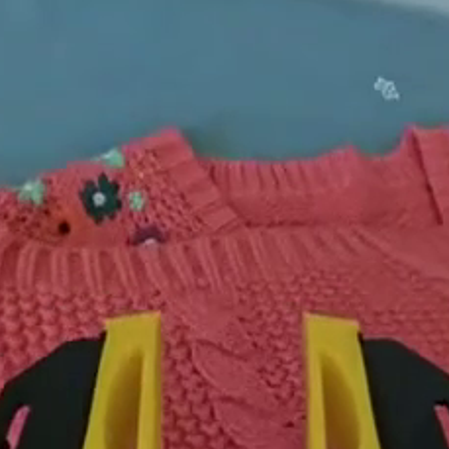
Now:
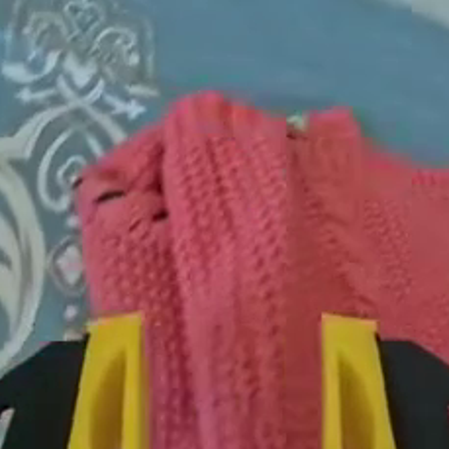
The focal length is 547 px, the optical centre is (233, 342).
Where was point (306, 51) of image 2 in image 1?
[131, 67]
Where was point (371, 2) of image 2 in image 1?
out of view
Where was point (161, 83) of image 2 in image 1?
out of view
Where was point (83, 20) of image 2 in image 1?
out of view
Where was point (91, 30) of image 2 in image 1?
out of view
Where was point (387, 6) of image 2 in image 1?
out of view
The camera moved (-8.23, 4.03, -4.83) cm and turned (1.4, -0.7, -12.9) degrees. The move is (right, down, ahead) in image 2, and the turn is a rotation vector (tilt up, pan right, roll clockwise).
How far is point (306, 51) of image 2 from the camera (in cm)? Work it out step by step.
In image 1: (131, 67)
Lens distortion: too large to triangulate
Depth ≈ 40.5 cm
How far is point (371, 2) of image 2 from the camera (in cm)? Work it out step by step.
In image 1: out of view, so can't triangulate
Depth ≈ 47.3 cm
